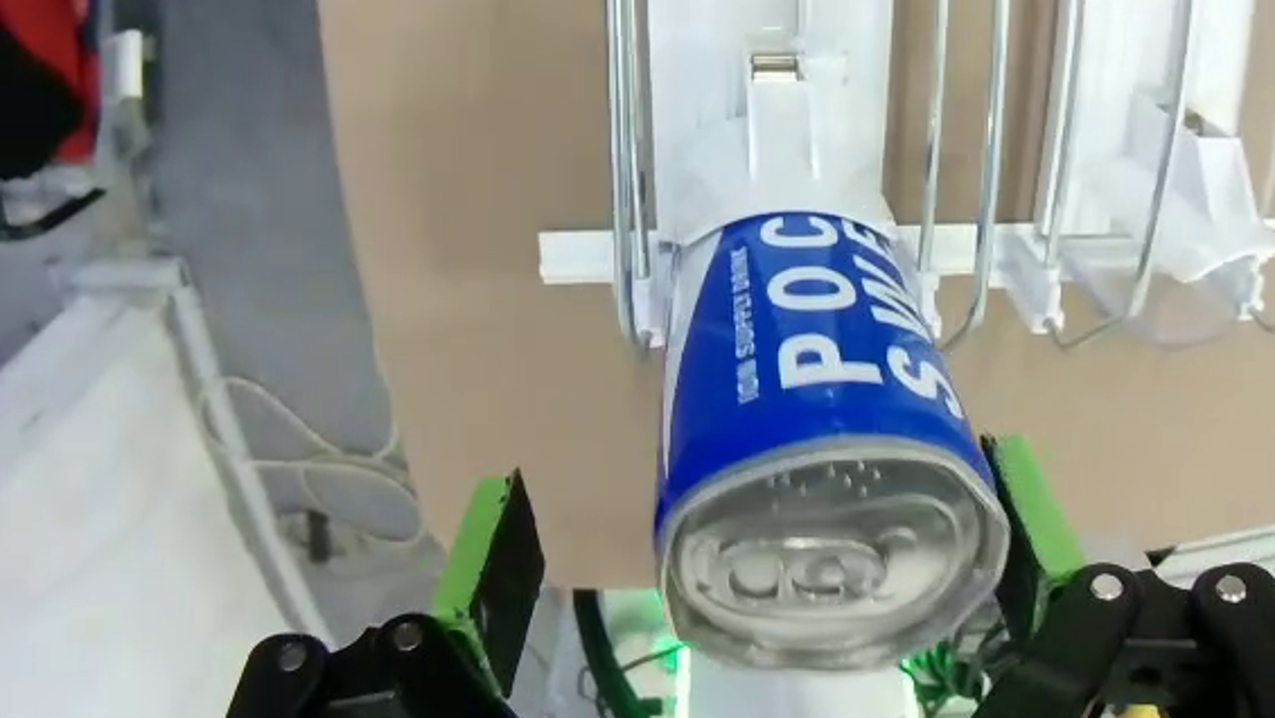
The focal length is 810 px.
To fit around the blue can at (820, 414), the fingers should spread 45 millimetres.
